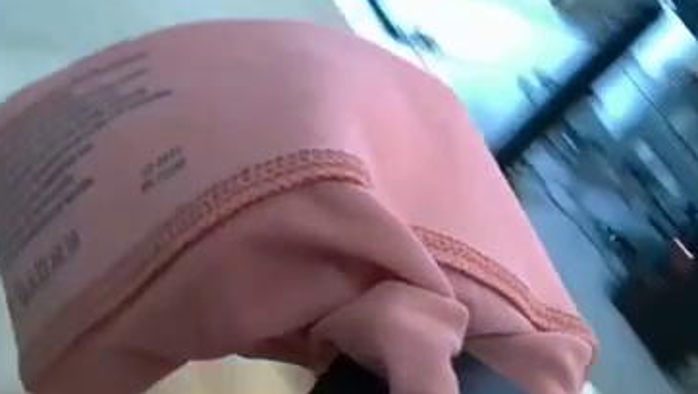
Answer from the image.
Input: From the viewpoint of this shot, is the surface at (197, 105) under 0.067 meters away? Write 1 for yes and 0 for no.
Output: 0
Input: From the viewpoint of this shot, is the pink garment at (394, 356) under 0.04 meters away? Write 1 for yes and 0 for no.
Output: 0
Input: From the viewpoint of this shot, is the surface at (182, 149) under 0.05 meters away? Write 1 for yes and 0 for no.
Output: 0
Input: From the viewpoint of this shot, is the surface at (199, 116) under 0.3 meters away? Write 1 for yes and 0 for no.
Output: 1
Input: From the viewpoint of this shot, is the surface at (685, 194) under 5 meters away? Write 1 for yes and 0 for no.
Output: 1
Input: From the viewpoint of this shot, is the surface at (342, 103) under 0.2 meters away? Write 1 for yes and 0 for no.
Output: 1
